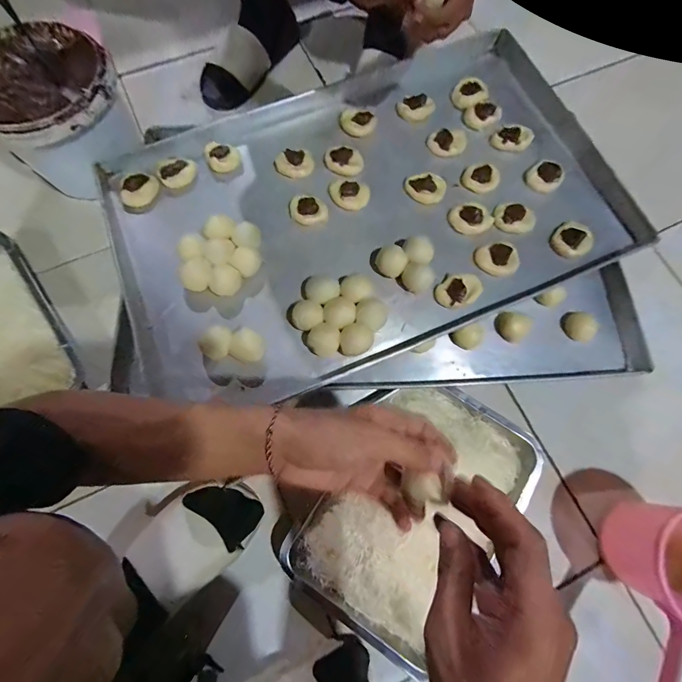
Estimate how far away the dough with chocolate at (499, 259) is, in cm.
48.3
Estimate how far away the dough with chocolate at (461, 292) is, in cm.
46.9
